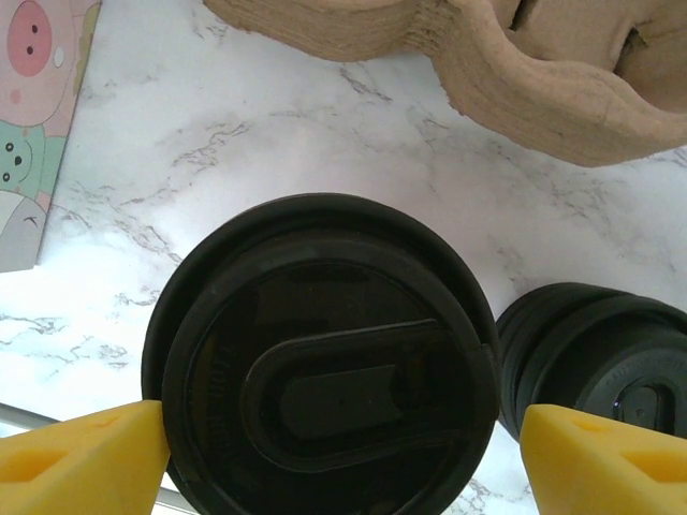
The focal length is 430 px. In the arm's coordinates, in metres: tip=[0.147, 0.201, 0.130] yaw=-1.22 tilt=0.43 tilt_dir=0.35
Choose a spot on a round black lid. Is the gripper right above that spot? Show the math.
Round black lid: pixel (320, 354)
Spot straight below the gripper: (345, 417)
Error right in the picture ≈ -0.005 m
Error up in the picture ≈ 0.015 m
Picture right, in the arm's axes = (cos(yaw), sin(yaw)) = (cos(-1.22), sin(-1.22)) = (0.344, -0.939)
Picture up, in the arm's axes = (-sin(yaw), cos(yaw)) = (0.939, 0.344)
Move = error right × picture right + error up × picture up = -0.005 × (0.344, -0.939) + 0.015 × (0.939, 0.344) = (0.012, 0.010) m
Target = tip + move = (0.147, 0.201) + (0.012, 0.010) = (0.159, 0.211) m
Distance to move = √(0.012² + 0.010²) = 0.016 m
Lined up (within 0.02 m)? 0.016 < 0.02, so yes
